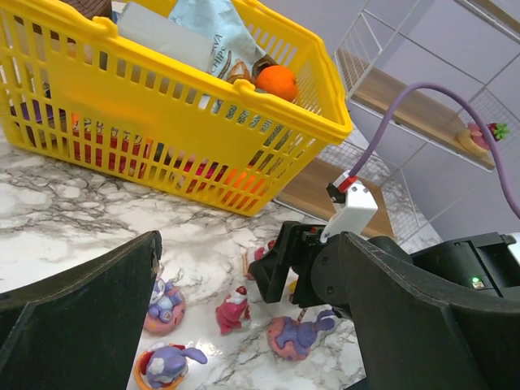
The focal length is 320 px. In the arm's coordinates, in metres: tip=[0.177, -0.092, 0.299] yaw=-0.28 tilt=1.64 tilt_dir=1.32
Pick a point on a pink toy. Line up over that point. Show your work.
Pink toy: at (233, 316)
Going straight down, the gripper lands at: (156, 369)
Error right in the picture ≈ 0.081 m
Error up in the picture ≈ 0.079 m
Picture right, in the arm's axes = (cos(yaw), sin(yaw)) = (cos(-0.28), sin(-0.28)) = (0.961, -0.276)
Picture up, in the arm's axes = (-sin(yaw), cos(yaw)) = (0.276, 0.961)
Move = error right · picture right + error up · picture up = 0.081 · (0.961, -0.276) + 0.079 · (0.276, 0.961) = (0.100, 0.054) m
New position = tip + move = (0.177, -0.092) + (0.100, 0.054) = (0.277, -0.038) m
Distance to move = √(0.100² + 0.054²) = 0.114 m
Lined up already (within 0.02 m)? 0.114 ≥ 0.02, so no
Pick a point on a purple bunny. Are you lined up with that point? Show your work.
Purple bunny: at (166, 366)
Going straight down, the gripper lands at: (156, 369)
Error right in the picture ≈ 0.008 m
Error up in the picture ≈ 0.003 m
Picture right, in the arm's axes = (cos(yaw), sin(yaw)) = (cos(-0.28), sin(-0.28)) = (0.961, -0.276)
Picture up, in the arm's axes = (-sin(yaw), cos(yaw)) = (0.276, 0.961)
Move = error right · picture right + error up · picture up = 0.008 · (0.961, -0.276) + 0.003 · (0.276, 0.961) = (0.009, 0.001) m
New position = tip + move = (0.177, -0.092) + (0.009, 0.001) = (0.186, -0.091) m
Distance to move = √(0.009² + 0.001²) = 0.009 m
Lined up (within 0.02 m)? 0.009 < 0.02, so yes
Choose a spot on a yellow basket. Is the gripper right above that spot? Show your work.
Yellow basket: at (184, 133)
Going straight down, the gripper lands at: (156, 369)
Error right in the picture ≈ -0.037 m (as if seen from straight overhead; perspective puts the point's pixel right of the landing spot)
Error up in the picture ≈ 0.255 m
Picture right, in the arm's axes = (cos(yaw), sin(yaw)) = (cos(-0.28), sin(-0.28)) = (0.961, -0.276)
Picture up, in the arm's axes = (-sin(yaw), cos(yaw)) = (0.276, 0.961)
Move = error right · picture right + error up · picture up = -0.037 · (0.961, -0.276) + 0.255 · (0.276, 0.961) = (0.035, 0.255) m
New position = tip + move = (0.177, -0.092) + (0.035, 0.255) = (0.212, 0.163) m
Distance to move = √(0.035² + 0.255²) = 0.257 m
Lined up (within 0.02 m)? 0.257 ≥ 0.02, so no
